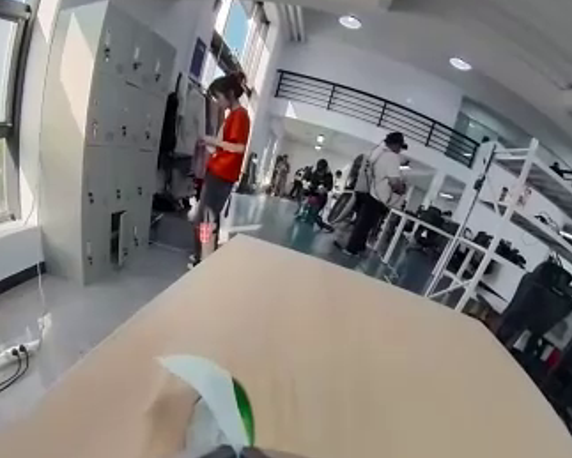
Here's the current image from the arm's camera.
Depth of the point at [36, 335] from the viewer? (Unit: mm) 964 millimeters or so.
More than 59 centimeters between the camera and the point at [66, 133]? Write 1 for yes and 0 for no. 1
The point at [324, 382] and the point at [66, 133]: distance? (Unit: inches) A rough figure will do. It comes to 75 inches.
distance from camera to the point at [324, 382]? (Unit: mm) 341 millimeters or so.
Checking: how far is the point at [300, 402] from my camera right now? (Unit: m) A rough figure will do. Depth: 0.29 meters.
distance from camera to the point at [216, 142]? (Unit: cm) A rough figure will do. Depth: 196 centimeters.
